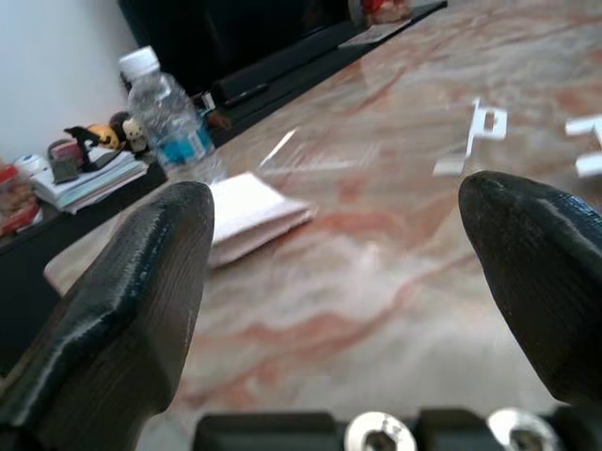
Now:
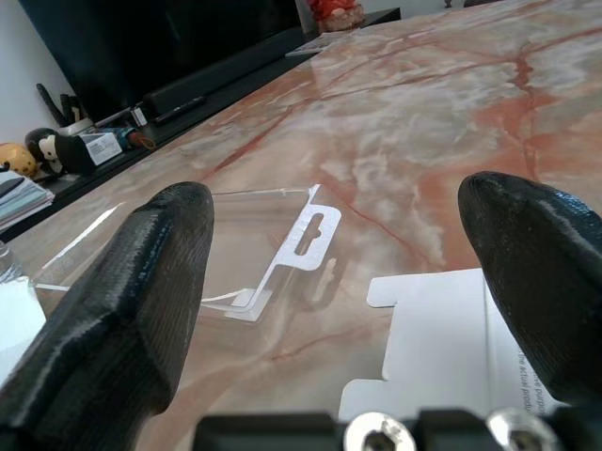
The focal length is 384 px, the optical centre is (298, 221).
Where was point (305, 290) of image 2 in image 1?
[490, 156]
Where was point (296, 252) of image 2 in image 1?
[483, 131]
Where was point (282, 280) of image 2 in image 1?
[468, 154]
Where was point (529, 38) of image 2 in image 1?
out of view
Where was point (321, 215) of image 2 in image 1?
[490, 113]
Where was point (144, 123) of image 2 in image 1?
[213, 107]
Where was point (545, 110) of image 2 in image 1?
out of view
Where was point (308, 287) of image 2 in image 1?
[492, 155]
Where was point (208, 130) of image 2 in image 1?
[325, 90]
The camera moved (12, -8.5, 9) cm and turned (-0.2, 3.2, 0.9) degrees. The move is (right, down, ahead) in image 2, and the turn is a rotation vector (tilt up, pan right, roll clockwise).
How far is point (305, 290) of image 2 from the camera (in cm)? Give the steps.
Match in image 1: (490, 156)
Lens distortion: small
Without the rotation = (490, 156) rotated by (0.2, -3.2, -0.9) degrees = (463, 154)
Disparity in x = 463 - 305 = 158 px
Pixels from centre = 463 - 298 = 165 px
Depth = (focal length × move right - pixels from centre × move ahead) / disparity = (384 × 12 - 165 × 9) / 158 = (4608 - 1485) / 158 = 3123 / 158 = 19.8 cm
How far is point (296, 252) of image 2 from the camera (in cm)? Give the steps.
Match in image 1: (483, 131)
Lens distortion: small
Without the rotation = (483, 131) rotated by (0.2, -3.2, -0.9) degrees = (456, 129)
Disparity in x = 456 - 296 = 160 px
Pixels from centre = 456 - 298 = 158 px
Depth = (focal length × move right - pixels from centre × move ahead) / disparity = (384 × 12 - 158 × 9) / 160 = (4608 - 1422) / 160 = 3186 / 160 = 19.9 cm
